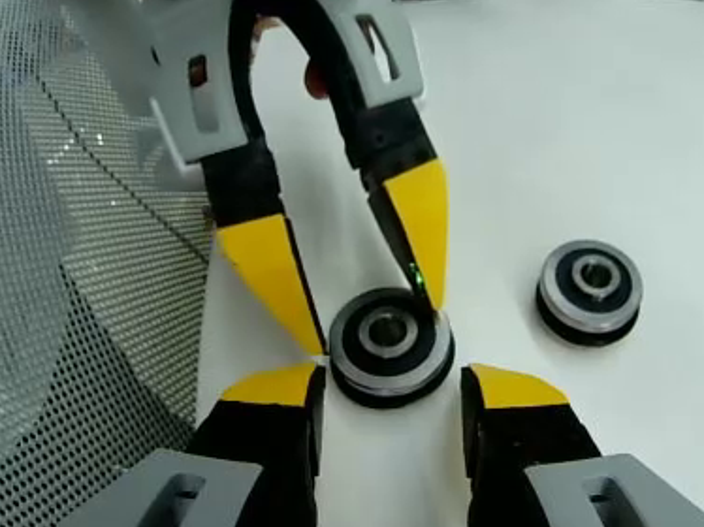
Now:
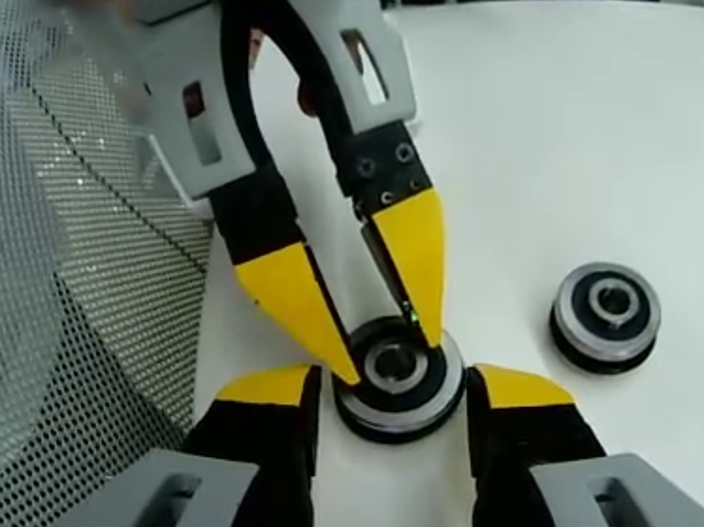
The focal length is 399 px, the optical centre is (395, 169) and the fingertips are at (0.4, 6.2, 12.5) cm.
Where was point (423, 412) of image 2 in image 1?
[412, 376]
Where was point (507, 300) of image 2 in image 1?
[496, 276]
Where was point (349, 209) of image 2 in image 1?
[356, 181]
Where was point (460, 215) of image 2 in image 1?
[454, 197]
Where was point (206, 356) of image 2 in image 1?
[208, 347]
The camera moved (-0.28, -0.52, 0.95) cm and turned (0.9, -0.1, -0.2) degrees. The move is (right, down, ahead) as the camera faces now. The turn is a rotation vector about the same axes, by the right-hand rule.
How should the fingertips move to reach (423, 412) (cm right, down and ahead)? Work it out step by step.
In image 1: (412, 376)
Lens distortion: too large to triangulate
Depth ≈ 10.1 cm
Right of the camera ≈ 0.8 cm
Down from the camera ≈ 7.1 cm
Offset = (right, down, depth) − fingertips = (0.8, 7.1, 10.1) − (0.4, 6.2, 12.5) = (0.4, 0.9, -2.4) cm
Between the fingers? yes
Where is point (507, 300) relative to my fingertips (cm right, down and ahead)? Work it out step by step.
In image 1: (496, 276)
Lens distortion: too large to triangulate
Depth ≈ 15.2 cm
Right of the camera ≈ 4.6 cm
Down from the camera ≈ 5.3 cm
Offset = (right, down, depth) − fingertips = (4.6, 5.3, 15.2) − (0.4, 6.2, 12.5) = (4.2, -0.9, 2.7) cm
Between the fingers? no
